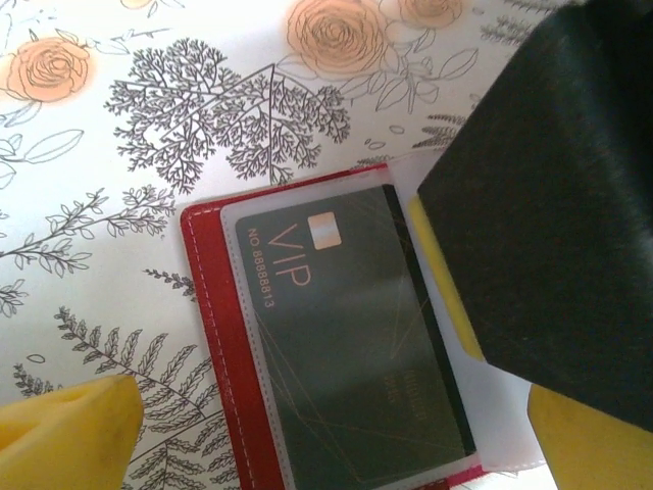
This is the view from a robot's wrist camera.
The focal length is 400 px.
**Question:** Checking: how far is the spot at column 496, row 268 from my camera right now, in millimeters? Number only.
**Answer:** 67

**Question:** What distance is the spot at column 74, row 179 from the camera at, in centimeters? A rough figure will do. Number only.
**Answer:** 13

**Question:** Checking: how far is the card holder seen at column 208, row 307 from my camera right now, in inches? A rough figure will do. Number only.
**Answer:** 5

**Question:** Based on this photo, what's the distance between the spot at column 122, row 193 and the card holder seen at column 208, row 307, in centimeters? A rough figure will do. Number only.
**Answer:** 5

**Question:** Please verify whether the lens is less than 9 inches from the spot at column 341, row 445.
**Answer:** yes

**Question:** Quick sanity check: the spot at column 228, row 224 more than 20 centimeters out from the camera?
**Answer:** no

